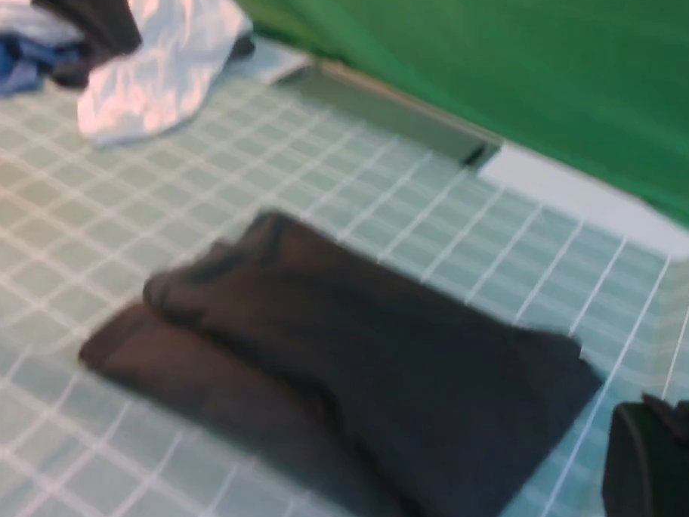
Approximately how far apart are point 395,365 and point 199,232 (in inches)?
10.60

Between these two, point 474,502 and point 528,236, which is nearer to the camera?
point 474,502

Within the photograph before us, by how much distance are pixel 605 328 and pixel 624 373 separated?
2.11 inches

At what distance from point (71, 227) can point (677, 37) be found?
2.048 ft

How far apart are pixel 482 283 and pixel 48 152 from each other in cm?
48.4

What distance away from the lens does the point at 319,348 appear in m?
0.530

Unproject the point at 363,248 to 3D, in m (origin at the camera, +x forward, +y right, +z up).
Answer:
(0.692, 0.019, 0.010)

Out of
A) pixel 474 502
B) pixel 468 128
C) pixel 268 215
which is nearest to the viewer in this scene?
pixel 474 502

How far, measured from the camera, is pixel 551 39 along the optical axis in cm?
75.2

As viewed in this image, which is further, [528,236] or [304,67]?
[304,67]

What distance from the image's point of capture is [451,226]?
0.728m

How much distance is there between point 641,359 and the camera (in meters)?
0.605

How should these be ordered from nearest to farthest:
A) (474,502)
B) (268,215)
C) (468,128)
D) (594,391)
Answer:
(474,502) < (594,391) < (268,215) < (468,128)

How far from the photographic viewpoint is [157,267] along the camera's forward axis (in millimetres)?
657

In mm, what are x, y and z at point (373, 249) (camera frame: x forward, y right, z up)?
(693, 29, 10)

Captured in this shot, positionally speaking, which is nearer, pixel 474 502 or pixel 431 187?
pixel 474 502

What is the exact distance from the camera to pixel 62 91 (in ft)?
2.839

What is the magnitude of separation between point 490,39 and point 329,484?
1.815 ft

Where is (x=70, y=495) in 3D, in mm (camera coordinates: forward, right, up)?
(488, -186, -162)

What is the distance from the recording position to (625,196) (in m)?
0.793

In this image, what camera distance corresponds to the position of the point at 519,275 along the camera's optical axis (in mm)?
678

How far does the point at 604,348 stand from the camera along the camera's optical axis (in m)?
0.612

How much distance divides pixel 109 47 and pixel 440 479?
2.109 ft
